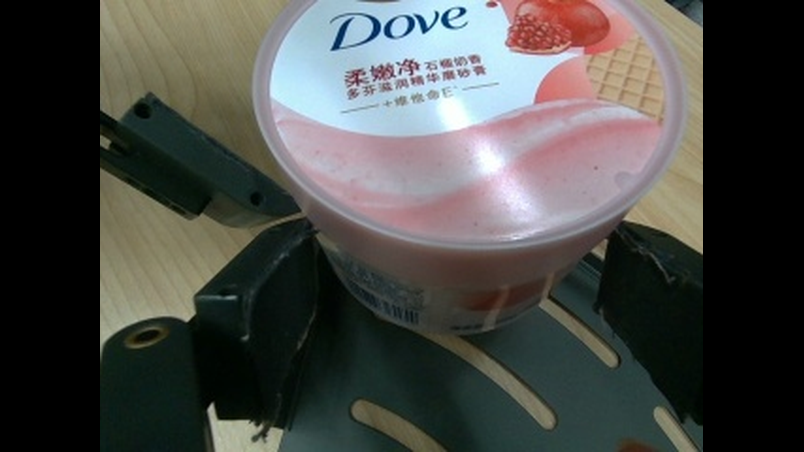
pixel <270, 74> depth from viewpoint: 3 inches
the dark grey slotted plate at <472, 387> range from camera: 6 inches
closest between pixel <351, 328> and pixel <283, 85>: Pixel <283, 85>
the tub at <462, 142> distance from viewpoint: 3 inches
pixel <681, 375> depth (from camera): 3 inches
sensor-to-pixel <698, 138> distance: 10 inches
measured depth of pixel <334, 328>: 7 inches
